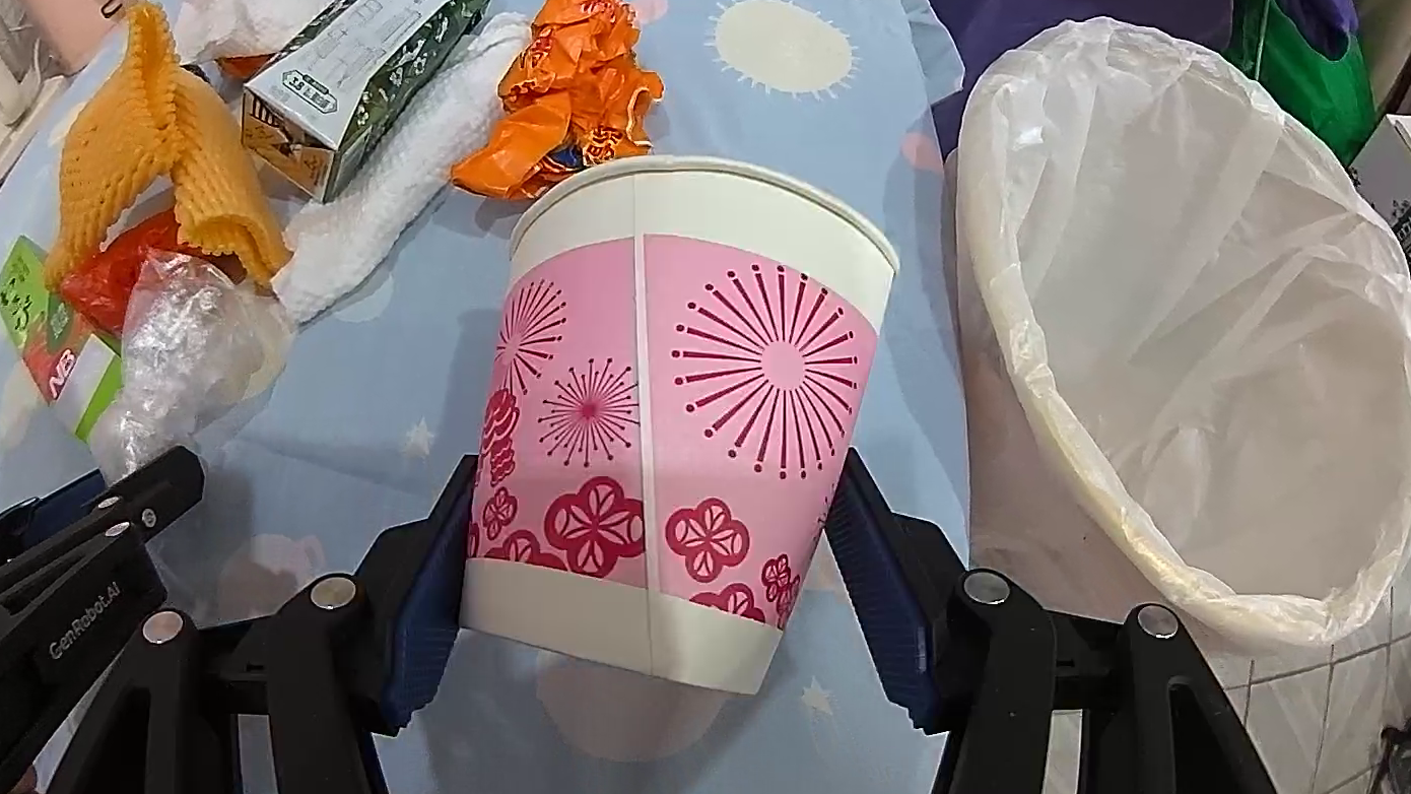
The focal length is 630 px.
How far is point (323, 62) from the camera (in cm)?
18.8
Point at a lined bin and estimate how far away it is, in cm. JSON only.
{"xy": [1196, 319], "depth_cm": 26.3}
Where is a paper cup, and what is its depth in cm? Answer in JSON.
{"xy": [678, 400], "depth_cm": 8.9}
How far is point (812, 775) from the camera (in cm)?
12.2
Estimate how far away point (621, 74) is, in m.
0.212
